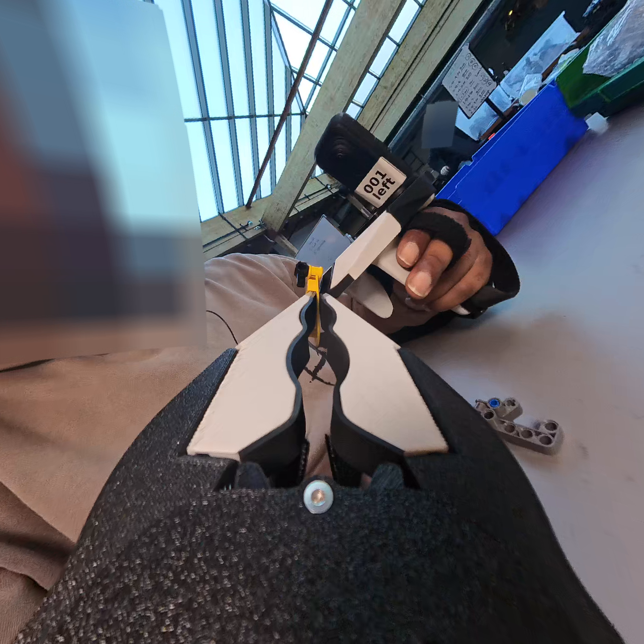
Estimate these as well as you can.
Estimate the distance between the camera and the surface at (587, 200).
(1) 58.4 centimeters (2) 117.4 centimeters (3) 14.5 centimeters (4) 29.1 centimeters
(4) 29.1 centimeters

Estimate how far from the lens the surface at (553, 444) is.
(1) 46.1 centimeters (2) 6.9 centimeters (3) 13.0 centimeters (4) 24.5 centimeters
(3) 13.0 centimeters

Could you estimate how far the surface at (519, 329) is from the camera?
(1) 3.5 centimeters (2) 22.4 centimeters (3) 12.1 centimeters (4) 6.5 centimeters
(2) 22.4 centimeters

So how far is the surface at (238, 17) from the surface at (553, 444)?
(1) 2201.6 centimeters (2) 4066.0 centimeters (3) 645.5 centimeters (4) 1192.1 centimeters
(3) 645.5 centimeters

